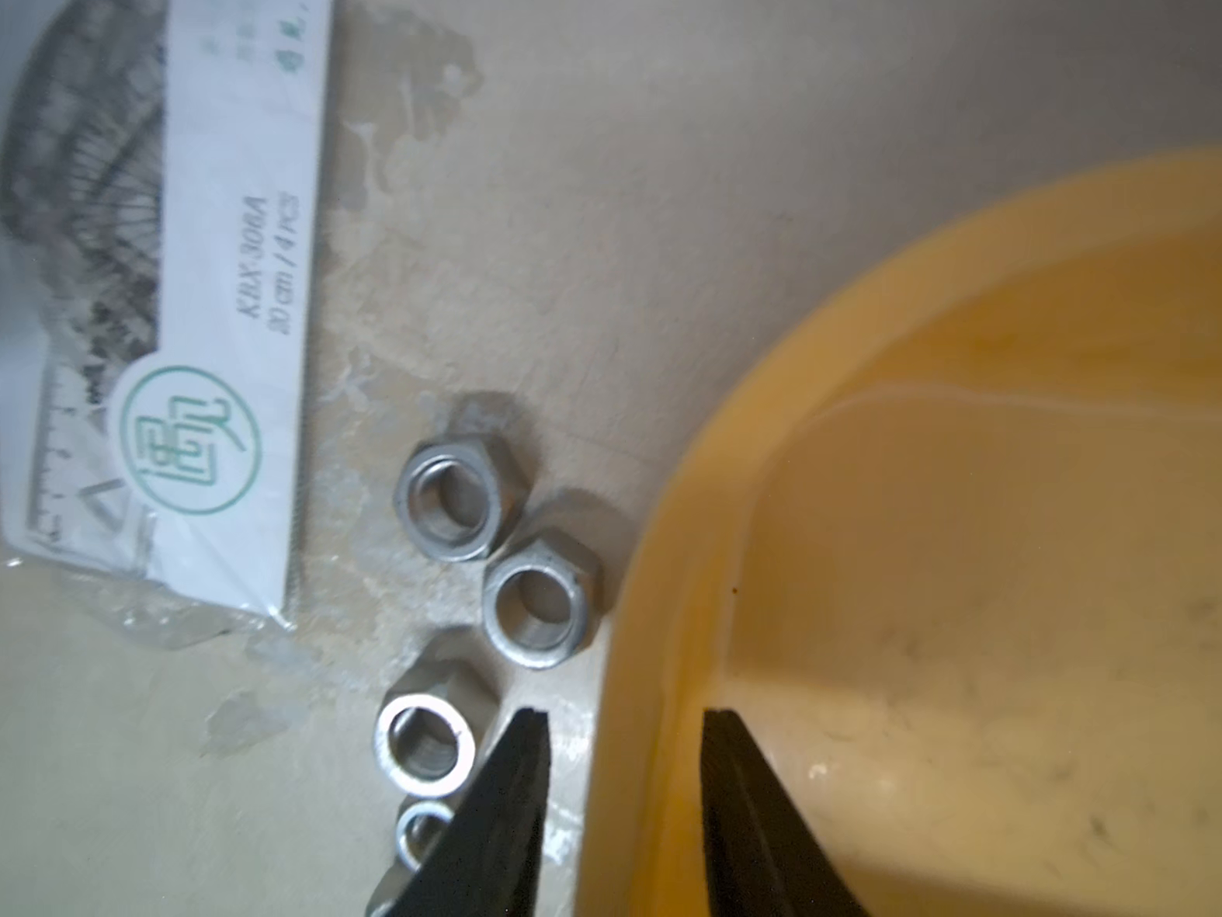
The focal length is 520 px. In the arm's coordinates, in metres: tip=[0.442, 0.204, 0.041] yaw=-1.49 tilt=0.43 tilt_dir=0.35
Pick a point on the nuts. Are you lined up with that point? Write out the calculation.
Nuts: pixel (539, 597)
Going straight down, the gripper lands at: (641, 678)
Gap right in the image ≈ -0.023 m
Gap up in the image ≈ 0.017 m
Image right, in the arm's axes = (cos(yaw), sin(yaw)) = (cos(-1.49), sin(-1.49)) = (0.081, -0.997)
Image up, in the arm's axes = (-sin(yaw), cos(yaw)) = (0.997, 0.081)
Move = gap right × image right + gap up × image up = -0.023 × (0.081, -0.997) + 0.017 × (0.997, 0.081) = (0.015, 0.024) m
Target = tip + move = (0.442, 0.204) + (0.015, 0.024) = (0.457, 0.228) m
Length of the move = √(0.015² + 0.024²) = 0.028 m
Lined up (within 0.02 m)? 0.028 ≥ 0.02, so no
